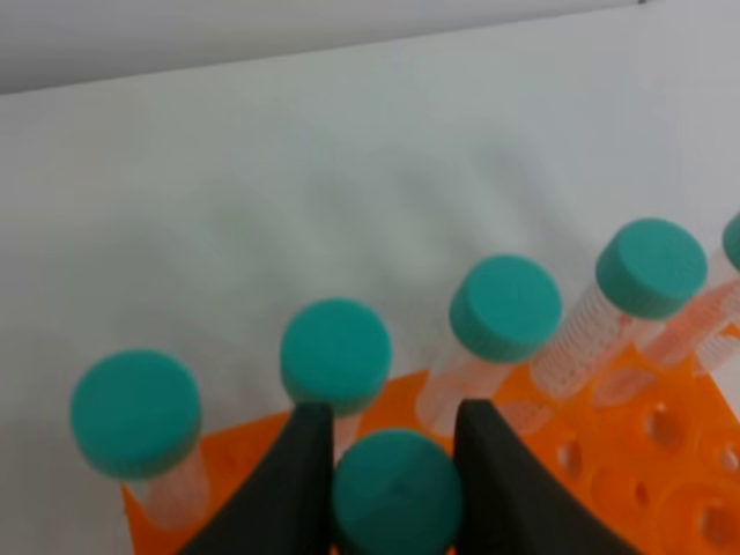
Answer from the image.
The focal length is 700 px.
### please estimate depth for the rack near (648, 463)
Reply in plain English.
16.4 centimetres.

### please estimate depth for pixel (80, 217)
Reply in plain English.
21.5 centimetres.

### please estimate depth for pixel (286, 280)
Reply in plain English.
21.4 centimetres.

### please estimate depth for pixel (541, 386)
Reply in plain English.
17.0 centimetres.

